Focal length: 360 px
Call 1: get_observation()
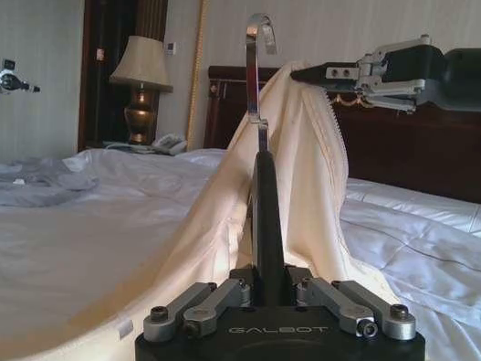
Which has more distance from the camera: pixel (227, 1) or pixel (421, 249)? pixel (227, 1)
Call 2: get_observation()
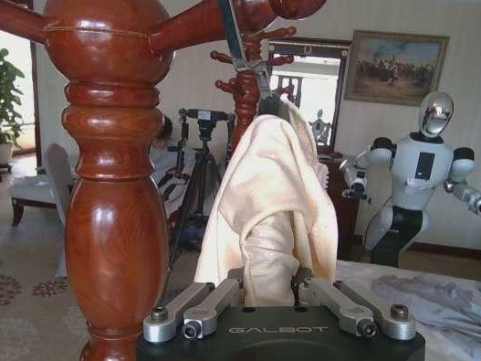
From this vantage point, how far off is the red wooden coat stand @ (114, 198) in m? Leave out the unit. 0.27
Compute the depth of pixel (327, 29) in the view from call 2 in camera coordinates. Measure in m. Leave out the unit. 3.25
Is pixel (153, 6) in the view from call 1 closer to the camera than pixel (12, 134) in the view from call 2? yes
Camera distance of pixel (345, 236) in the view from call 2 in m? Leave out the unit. 3.14
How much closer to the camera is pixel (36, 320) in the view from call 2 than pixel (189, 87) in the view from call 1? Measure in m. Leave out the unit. 0.56
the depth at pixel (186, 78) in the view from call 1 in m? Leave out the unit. 2.60
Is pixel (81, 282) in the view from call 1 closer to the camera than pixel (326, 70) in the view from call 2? yes
